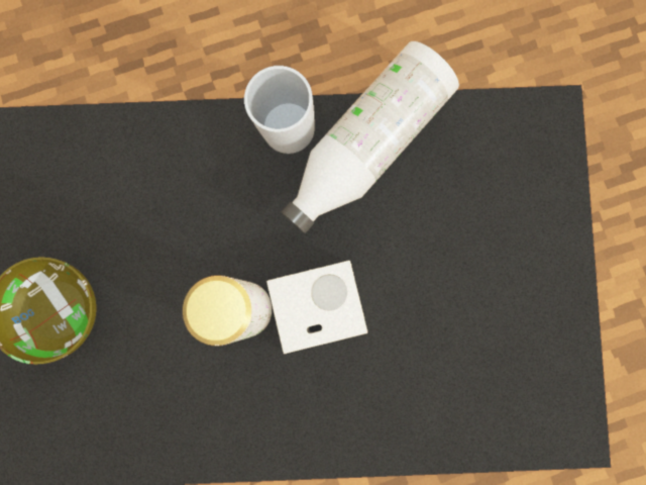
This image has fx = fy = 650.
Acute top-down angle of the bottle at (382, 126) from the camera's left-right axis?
Roughly 48°

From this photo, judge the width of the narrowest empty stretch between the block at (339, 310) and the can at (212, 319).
Roughly 4 mm

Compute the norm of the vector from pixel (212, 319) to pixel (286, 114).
Roughly 241 mm

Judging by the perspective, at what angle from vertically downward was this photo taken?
Roughly 6°

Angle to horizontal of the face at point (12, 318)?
Roughly 50°

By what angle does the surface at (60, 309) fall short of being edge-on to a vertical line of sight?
Roughly 90°

